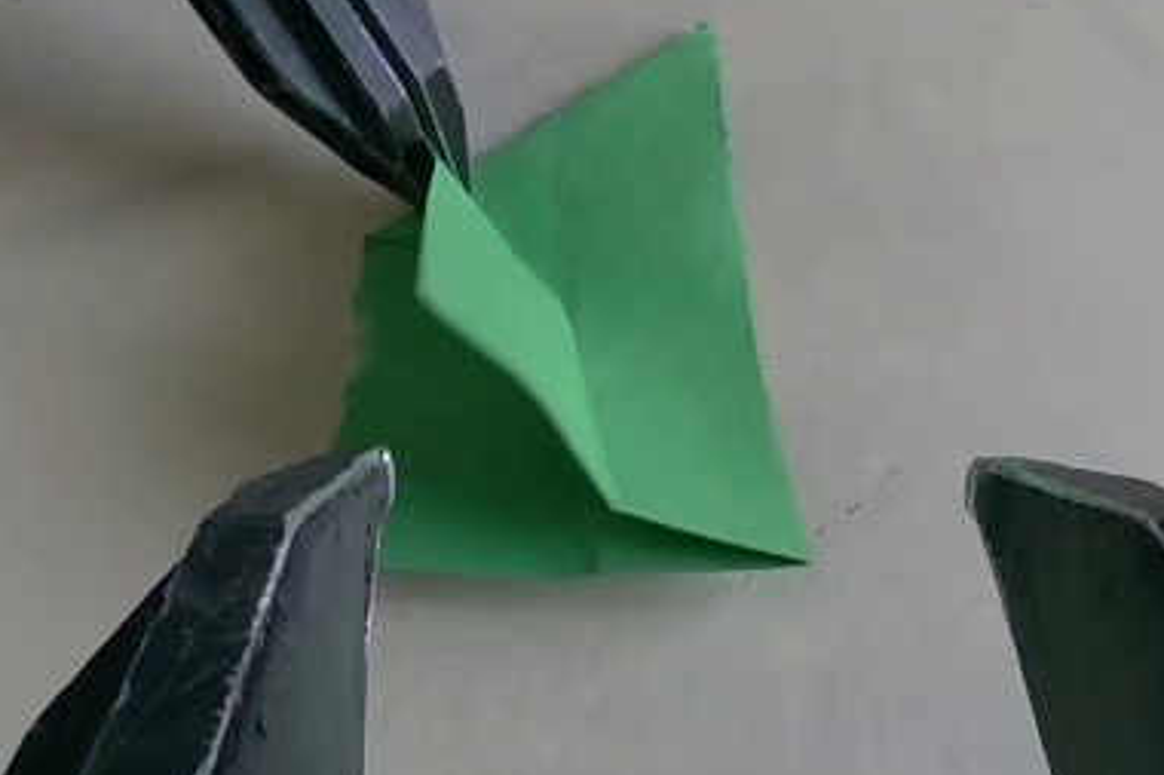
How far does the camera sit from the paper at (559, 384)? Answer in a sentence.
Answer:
The range from the camera to the paper at (559, 384) is 0.183 metres.
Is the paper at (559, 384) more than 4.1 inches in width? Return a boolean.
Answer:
False
